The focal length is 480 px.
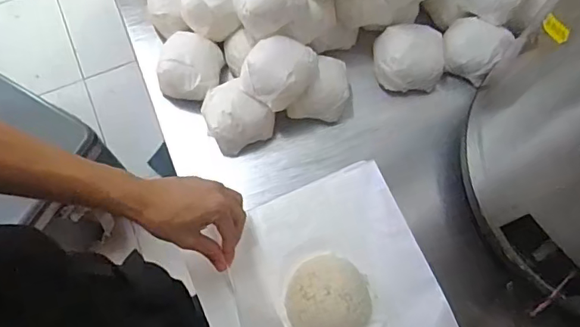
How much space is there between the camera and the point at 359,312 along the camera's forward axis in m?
0.534

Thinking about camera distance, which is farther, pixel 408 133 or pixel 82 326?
pixel 408 133

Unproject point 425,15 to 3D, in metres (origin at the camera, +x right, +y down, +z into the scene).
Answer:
(0.183, -0.199, 0.648)

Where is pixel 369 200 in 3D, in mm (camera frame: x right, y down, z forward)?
(95, 44, 570)

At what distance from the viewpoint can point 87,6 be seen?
5.565 ft

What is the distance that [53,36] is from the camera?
1.649 m

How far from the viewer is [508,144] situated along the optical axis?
0.520 meters

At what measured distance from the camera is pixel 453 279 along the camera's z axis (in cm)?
57.7

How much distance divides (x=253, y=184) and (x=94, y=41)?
1290mm

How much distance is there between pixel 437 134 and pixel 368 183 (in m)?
0.117

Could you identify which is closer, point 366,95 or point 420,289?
point 420,289

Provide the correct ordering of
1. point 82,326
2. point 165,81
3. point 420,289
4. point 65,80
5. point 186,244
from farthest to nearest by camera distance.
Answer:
point 65,80, point 165,81, point 420,289, point 186,244, point 82,326

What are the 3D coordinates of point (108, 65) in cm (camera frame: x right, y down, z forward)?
(-60.3, -32.5, 158.5)

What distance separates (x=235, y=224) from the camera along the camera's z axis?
1.629 feet

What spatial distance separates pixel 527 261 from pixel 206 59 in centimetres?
43.4

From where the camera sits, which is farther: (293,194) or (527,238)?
(293,194)

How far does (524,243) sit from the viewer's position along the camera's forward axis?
1.645ft

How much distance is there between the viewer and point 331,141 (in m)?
0.616

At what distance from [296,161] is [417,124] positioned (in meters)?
0.164

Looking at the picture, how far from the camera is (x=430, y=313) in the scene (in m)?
0.524

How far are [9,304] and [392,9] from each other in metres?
0.519

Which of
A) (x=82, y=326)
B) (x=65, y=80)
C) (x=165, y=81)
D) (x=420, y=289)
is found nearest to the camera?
(x=82, y=326)

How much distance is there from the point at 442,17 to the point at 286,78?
0.810 ft
